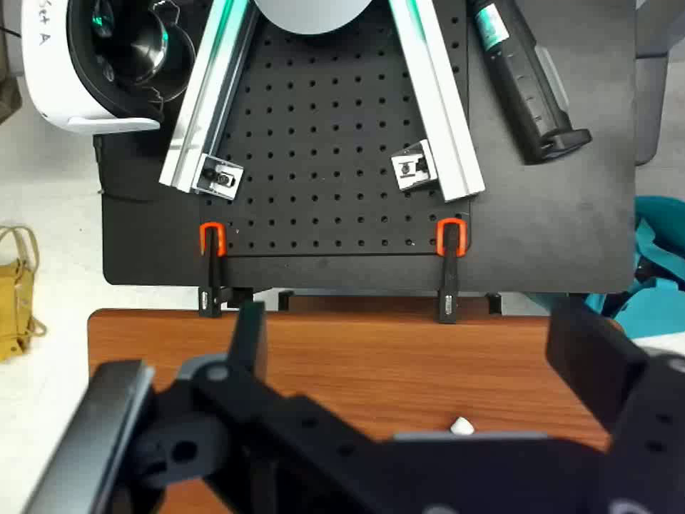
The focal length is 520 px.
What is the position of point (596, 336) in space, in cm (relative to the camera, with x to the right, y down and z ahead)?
(6.4, 2.0, 13.5)

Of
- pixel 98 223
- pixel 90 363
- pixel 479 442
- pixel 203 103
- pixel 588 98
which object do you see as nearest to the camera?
pixel 479 442

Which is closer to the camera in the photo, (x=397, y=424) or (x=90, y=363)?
(x=397, y=424)

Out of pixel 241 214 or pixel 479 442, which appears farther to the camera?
pixel 241 214

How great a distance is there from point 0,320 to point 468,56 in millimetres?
1504

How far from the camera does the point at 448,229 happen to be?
0.55 meters

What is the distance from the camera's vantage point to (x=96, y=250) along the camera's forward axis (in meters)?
1.48

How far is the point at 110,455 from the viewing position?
84 millimetres

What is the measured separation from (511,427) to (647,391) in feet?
1.59

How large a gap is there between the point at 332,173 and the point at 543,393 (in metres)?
0.32

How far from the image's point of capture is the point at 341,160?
58.2 centimetres

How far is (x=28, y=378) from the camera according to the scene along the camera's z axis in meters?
1.55

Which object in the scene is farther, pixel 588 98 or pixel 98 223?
pixel 98 223

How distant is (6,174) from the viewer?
5.023ft

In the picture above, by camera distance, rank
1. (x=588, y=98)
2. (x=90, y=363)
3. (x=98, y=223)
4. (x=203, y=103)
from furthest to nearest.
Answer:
(x=98, y=223) > (x=90, y=363) > (x=203, y=103) > (x=588, y=98)

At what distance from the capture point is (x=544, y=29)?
535 mm

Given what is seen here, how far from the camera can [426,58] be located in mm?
534

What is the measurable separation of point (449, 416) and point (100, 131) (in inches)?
18.54

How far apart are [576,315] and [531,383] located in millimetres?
429

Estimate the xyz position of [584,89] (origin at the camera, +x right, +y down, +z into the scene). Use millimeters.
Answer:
(239, -166, 531)

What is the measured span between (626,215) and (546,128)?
0.396 feet

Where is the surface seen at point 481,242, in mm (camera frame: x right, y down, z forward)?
(145, -15, 558)

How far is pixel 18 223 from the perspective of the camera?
152.9 centimetres
